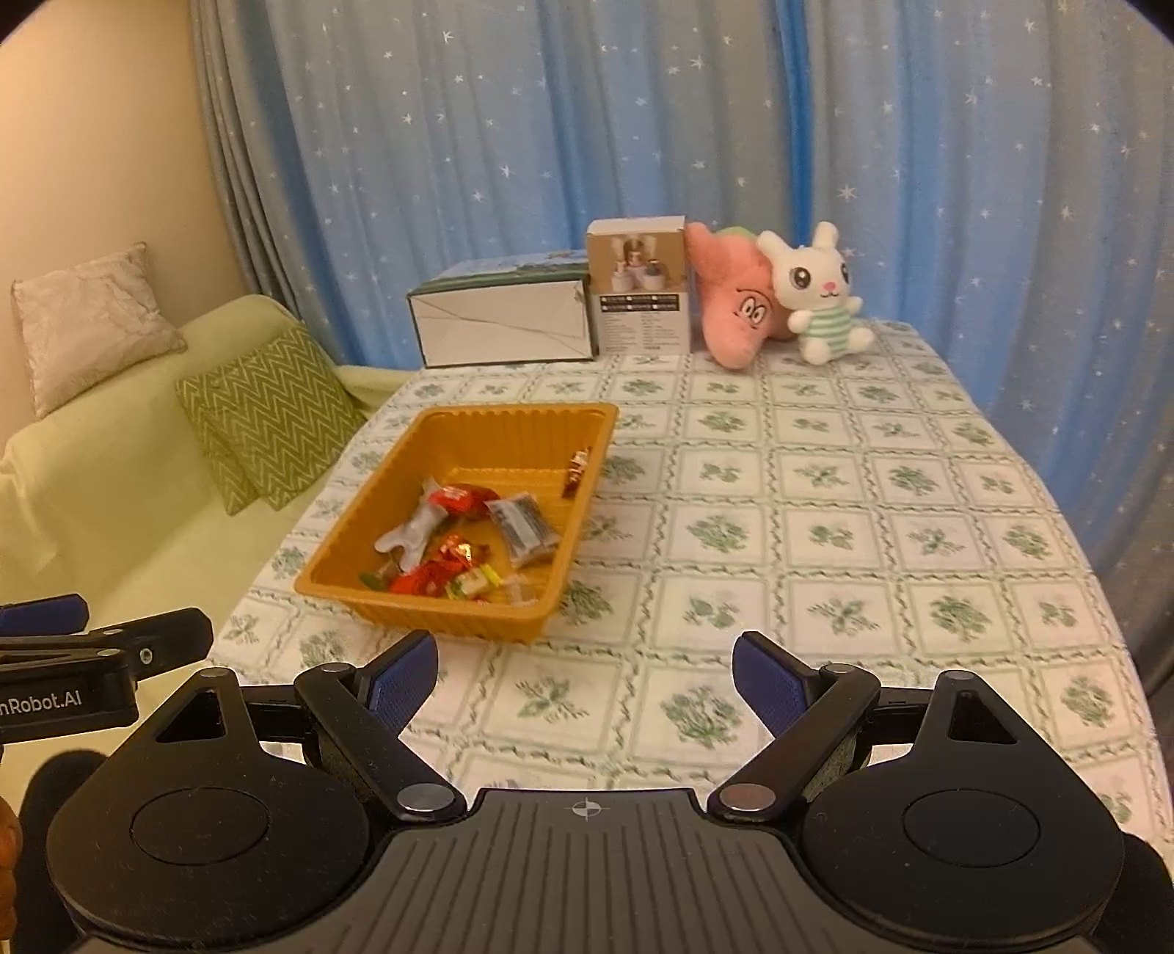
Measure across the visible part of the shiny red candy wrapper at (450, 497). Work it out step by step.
Actual size ≈ 5.4 cm
Edges: (430, 494), (486, 504)
Size in the image = √((486 − 430)² + (504 − 494)²) = 57 px
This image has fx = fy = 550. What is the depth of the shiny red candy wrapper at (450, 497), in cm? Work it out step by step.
Distance from the camera = focal length × actual size ÷ size in the image = 550 × 5.4 ÷ 57 = 52.1 cm
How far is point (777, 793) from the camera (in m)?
0.06
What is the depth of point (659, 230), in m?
0.65
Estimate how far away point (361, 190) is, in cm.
113.6
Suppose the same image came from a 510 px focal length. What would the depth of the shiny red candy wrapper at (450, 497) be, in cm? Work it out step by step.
Distance from the camera = focal length × actual size ÷ size in the image = 510 × 5.4 ÷ 57 = 48.3 cm
